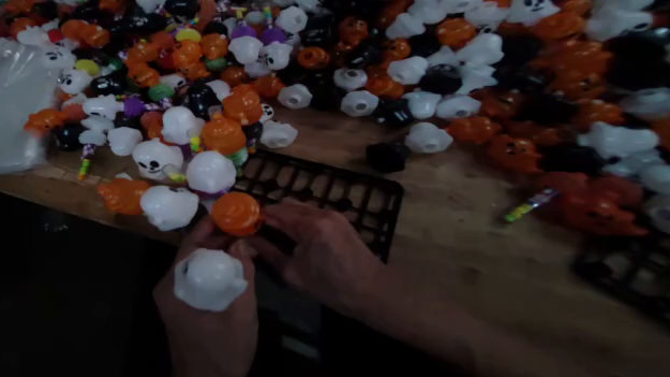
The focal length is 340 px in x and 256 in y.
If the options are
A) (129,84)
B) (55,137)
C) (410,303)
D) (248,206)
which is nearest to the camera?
(248,206)

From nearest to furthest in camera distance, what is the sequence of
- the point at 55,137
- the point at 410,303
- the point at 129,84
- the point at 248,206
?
the point at 248,206 → the point at 410,303 → the point at 55,137 → the point at 129,84

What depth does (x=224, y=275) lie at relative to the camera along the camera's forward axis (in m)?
0.193

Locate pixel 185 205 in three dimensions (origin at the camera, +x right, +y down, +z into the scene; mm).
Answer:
(-106, 19, 236)

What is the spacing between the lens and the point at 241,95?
25.9 centimetres

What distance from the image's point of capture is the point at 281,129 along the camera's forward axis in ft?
1.178

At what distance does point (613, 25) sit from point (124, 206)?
18.93 inches

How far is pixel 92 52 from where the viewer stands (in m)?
0.354

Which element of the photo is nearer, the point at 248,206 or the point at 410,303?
the point at 248,206

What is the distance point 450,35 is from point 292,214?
314 millimetres

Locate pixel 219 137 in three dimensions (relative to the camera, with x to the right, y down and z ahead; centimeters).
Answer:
(-8.9, -5.0, 25.2)

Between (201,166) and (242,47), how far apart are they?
0.222m

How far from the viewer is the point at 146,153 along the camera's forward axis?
23.1 cm

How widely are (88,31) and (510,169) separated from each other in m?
0.521

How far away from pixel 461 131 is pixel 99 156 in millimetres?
399

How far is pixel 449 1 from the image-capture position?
1.189ft

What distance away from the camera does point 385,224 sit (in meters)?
0.357

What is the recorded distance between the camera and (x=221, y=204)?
0.227m

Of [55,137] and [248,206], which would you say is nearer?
[248,206]

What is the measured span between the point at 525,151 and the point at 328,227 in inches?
8.87

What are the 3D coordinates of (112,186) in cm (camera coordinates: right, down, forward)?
(-16.0, 0.4, 22.3)

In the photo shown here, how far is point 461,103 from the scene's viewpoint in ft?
1.297

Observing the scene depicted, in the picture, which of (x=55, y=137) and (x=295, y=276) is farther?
(x=55, y=137)
